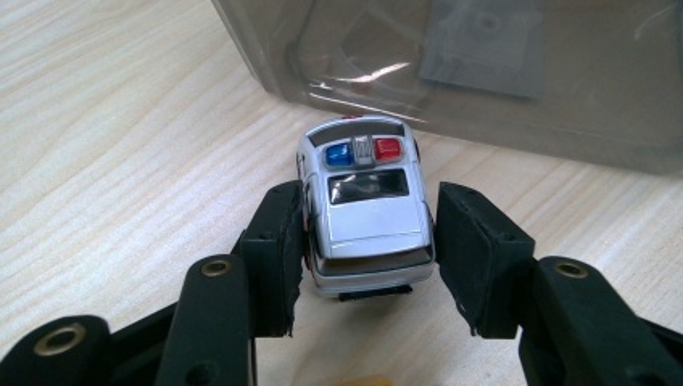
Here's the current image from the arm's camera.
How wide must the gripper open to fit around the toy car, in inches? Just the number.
1.3
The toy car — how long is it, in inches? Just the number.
1.8
